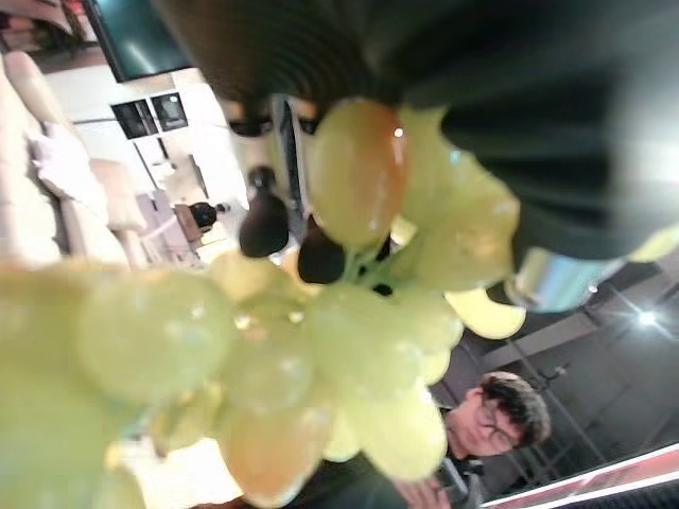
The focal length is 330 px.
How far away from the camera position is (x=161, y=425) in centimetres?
7.6

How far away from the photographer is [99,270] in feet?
0.207

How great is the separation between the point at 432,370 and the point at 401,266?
33mm

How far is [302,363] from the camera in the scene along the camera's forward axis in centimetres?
8.0

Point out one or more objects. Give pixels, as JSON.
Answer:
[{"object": "grapes", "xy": [266, 351]}]

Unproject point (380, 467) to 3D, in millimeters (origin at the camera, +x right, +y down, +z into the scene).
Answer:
(10, 55, 95)

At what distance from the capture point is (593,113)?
0.143 ft

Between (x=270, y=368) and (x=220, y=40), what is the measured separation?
0.225 ft

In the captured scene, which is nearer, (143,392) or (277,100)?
(143,392)

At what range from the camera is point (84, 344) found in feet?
0.187

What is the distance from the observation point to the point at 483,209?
85mm

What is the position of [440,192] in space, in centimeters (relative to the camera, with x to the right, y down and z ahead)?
(2.5, -2.2, 8.9)

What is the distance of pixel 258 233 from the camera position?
0.101m

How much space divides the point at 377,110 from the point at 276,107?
31mm

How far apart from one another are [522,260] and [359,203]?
4.2 centimetres

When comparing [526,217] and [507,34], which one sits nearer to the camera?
[507,34]

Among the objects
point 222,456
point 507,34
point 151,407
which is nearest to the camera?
point 507,34

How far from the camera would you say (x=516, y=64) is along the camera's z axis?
0.043 m
